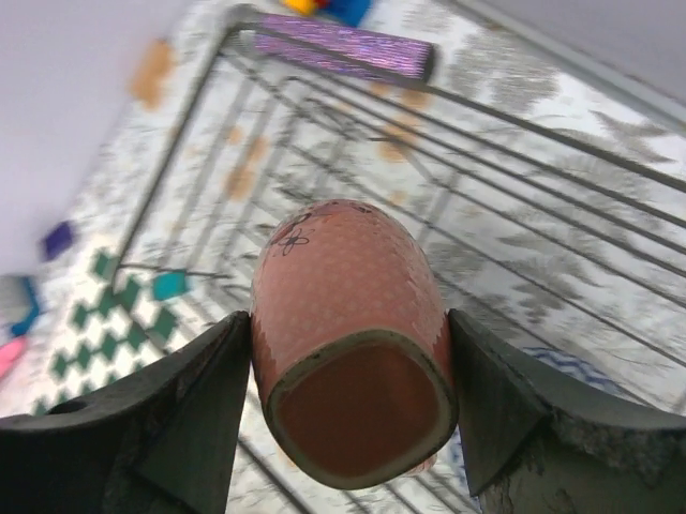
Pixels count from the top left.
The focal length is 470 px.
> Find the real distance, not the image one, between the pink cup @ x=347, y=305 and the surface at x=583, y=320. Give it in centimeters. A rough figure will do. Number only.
25
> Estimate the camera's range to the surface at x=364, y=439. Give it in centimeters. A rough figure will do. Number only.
12
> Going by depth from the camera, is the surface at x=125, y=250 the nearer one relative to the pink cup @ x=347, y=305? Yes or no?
no
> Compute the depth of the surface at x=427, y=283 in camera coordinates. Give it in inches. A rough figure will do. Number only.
5
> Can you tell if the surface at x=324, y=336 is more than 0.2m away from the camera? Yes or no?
no
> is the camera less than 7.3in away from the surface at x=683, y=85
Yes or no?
no
